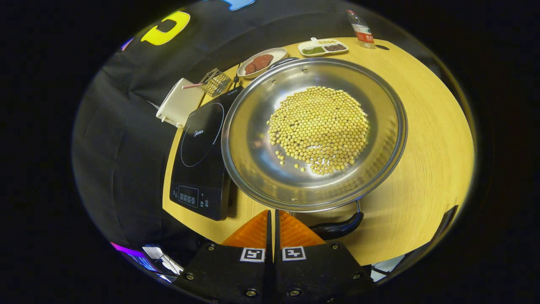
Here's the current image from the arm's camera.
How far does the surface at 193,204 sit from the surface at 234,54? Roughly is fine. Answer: 73 cm
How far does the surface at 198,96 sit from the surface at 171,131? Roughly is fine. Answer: 48 cm
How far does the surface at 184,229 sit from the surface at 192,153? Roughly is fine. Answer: 77 cm
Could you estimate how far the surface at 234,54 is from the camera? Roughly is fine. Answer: 47 cm
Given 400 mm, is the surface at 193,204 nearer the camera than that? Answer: yes
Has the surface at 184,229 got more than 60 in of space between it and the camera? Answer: no
